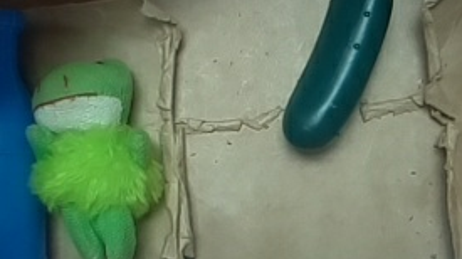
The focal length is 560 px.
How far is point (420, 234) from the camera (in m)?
0.214
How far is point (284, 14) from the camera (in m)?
0.220
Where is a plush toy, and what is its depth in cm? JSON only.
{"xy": [96, 174], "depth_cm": 19.0}
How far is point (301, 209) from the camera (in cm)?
21.8
